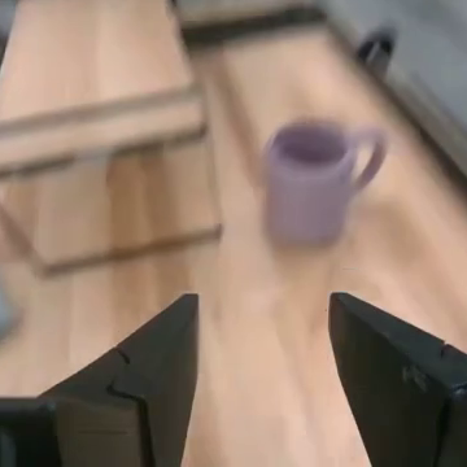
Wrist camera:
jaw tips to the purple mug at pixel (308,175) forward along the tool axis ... 27.8cm
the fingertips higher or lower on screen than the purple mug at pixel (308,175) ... lower
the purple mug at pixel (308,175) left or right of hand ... right
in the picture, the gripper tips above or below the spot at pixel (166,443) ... above
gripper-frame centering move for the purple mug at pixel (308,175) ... right 6.5cm / down 2.7cm
